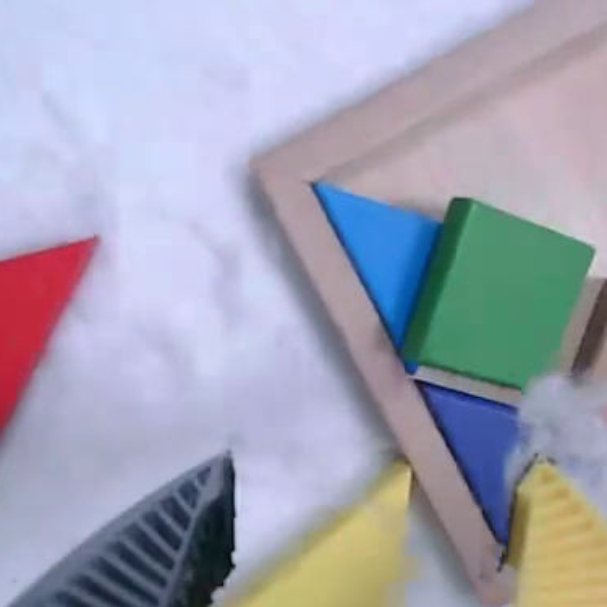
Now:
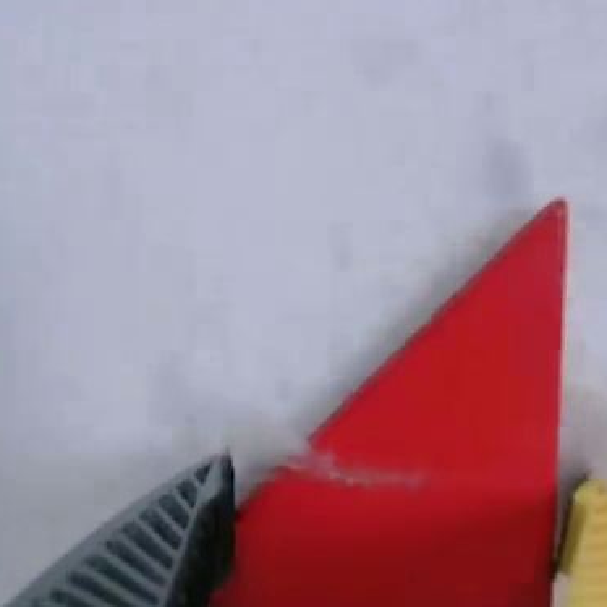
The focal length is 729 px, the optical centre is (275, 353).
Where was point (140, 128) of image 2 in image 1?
out of view
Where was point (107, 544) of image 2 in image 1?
on the gripper
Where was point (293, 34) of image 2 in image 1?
out of view
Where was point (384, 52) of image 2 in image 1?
out of view
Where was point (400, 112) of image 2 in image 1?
out of view
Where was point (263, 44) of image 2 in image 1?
out of view
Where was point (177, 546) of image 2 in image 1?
on the gripper
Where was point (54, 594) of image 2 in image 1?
on the gripper
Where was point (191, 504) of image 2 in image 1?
on the gripper
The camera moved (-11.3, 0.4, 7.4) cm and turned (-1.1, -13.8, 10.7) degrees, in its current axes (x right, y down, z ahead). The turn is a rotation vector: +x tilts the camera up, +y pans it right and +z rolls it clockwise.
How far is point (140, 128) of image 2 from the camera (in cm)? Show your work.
Match in image 1: out of view, so can't triangulate
Depth: about 12.0 cm
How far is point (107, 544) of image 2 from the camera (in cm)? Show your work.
Match in image 1: it moves with the camera, so can't triangulate
Depth: about 10.1 cm
